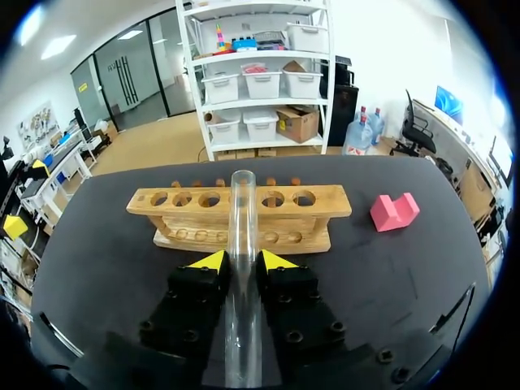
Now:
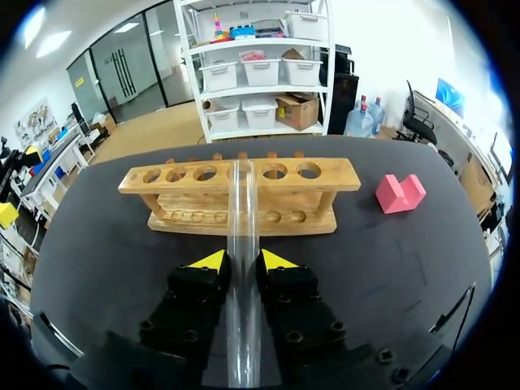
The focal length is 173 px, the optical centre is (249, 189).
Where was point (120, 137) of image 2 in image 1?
[122, 145]
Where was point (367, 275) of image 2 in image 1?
[359, 290]
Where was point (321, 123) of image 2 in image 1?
[321, 136]
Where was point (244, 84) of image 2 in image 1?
[246, 96]
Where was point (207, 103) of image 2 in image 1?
[209, 115]
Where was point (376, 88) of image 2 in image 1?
[376, 98]
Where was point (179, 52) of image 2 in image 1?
[181, 62]
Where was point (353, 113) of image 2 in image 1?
[353, 125]
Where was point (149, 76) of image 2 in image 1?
[151, 85]
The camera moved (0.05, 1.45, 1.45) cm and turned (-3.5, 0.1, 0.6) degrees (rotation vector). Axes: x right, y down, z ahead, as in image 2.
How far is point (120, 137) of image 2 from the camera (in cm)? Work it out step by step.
In image 1: (122, 145)
Lens distortion: too large to triangulate
Depth by eye ~ 234.1 cm
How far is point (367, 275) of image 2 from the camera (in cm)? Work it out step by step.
In image 1: (359, 290)
Lens distortion: too large to triangulate
Depth by eye ~ 14.1 cm
